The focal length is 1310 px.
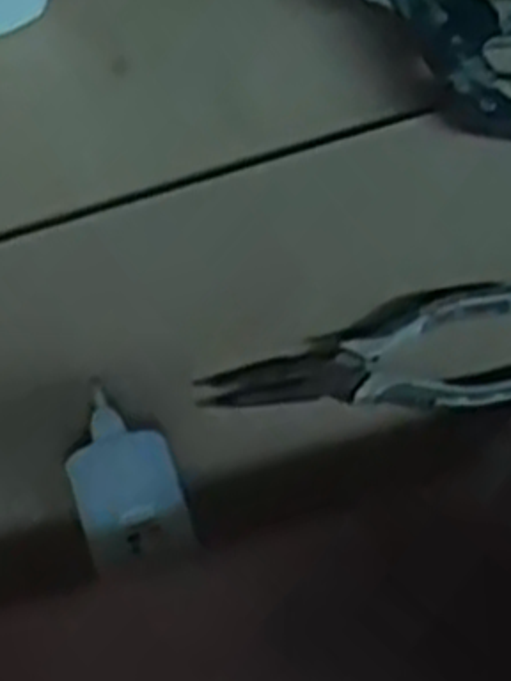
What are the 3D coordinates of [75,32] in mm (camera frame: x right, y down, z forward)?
(-100, -171, 734)

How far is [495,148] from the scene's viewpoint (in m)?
0.677

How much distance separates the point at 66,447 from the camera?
0.602 metres

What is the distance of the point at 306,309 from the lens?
0.828 metres

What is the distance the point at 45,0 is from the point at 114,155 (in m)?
0.104

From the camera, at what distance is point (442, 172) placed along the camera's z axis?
2.327 feet

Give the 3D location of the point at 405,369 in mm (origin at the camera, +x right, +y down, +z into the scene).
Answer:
(73, 14, 637)

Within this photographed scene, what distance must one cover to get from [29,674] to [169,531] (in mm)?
85

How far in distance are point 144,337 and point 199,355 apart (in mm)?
38

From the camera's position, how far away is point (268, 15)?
0.730m

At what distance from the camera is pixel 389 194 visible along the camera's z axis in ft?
2.434

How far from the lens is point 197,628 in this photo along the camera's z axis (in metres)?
0.537

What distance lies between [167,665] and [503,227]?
0.315 m

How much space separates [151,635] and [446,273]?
0.315 meters

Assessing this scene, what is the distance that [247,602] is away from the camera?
1.737 feet

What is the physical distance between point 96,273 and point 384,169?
21.7 cm

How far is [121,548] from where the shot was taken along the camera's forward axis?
0.570m

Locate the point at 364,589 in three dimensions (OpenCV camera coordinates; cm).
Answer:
(4.3, 9.8, 51.2)
